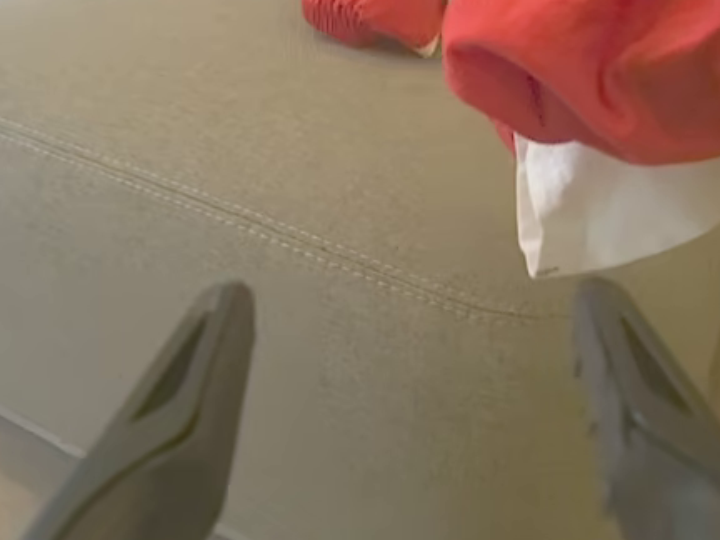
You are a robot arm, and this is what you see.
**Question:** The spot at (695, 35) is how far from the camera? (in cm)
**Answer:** 17.0 centimetres

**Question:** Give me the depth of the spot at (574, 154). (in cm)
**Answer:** 21.5 centimetres

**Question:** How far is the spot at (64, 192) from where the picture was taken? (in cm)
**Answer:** 45.7 centimetres

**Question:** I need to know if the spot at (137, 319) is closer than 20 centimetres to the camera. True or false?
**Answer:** False

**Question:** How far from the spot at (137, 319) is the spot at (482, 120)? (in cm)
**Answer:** 21.6 centimetres

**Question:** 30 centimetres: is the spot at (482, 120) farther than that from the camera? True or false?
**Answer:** True

